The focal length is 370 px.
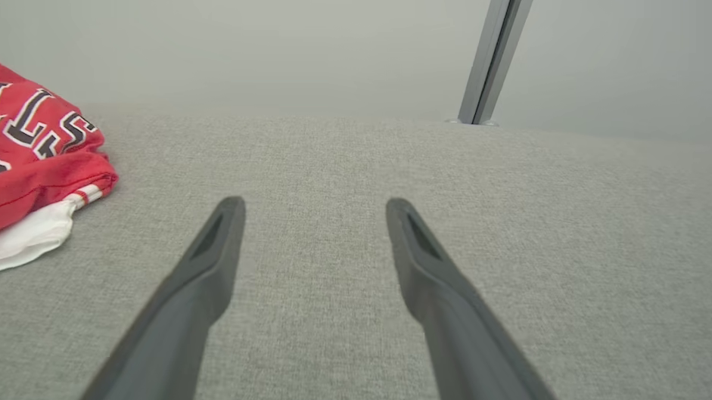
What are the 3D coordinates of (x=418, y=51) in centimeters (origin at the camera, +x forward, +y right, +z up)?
(63.5, 10.7, 25.8)

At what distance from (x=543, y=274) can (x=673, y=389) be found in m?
0.076

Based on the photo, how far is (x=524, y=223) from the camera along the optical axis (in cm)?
26.3

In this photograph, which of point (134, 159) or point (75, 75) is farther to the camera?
point (75, 75)

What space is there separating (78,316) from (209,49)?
57.8 centimetres

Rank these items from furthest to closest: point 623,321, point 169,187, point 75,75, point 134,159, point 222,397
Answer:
point 75,75 > point 134,159 > point 169,187 > point 623,321 > point 222,397

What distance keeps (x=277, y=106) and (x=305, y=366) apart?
1.970 feet

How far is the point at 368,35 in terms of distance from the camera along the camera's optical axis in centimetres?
61.7

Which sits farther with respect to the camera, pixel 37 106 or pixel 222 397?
pixel 37 106

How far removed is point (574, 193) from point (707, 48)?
58.9 cm

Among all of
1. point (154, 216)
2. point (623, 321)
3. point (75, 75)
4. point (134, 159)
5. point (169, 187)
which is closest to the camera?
point (623, 321)

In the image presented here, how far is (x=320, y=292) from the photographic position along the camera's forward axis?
7.85 inches

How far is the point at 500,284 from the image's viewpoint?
0.709 ft

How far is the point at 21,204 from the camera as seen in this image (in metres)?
0.203

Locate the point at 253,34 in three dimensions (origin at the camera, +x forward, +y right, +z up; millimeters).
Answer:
(616, -180, 290)

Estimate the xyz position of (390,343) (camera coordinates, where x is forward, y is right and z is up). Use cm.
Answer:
(18.2, 1.6, -6.9)

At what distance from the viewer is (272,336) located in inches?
7.00

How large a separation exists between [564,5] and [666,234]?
485 mm

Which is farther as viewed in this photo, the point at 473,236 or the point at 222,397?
the point at 473,236

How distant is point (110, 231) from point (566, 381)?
0.261m

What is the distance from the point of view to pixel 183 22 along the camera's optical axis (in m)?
0.602

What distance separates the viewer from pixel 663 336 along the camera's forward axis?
0.201m

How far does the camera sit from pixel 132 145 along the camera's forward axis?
0.306 m
